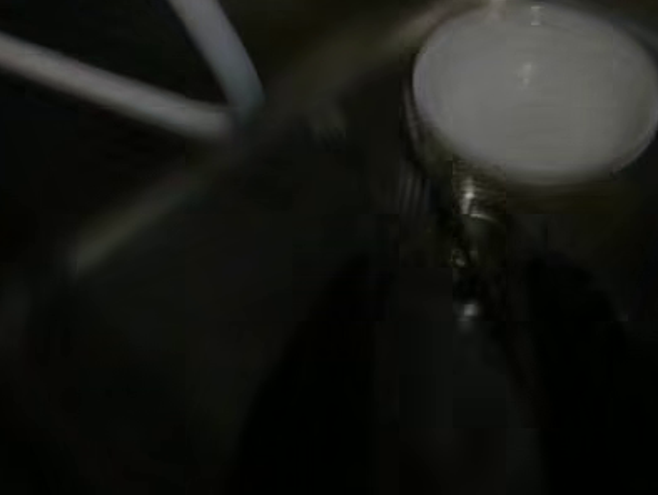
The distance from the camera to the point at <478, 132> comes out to 0.385 m.
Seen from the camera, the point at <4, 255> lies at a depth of 0.341 m.
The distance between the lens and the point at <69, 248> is 0.370 m.
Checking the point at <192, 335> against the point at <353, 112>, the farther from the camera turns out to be the point at <353, 112>.
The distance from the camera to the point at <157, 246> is 0.386 m.
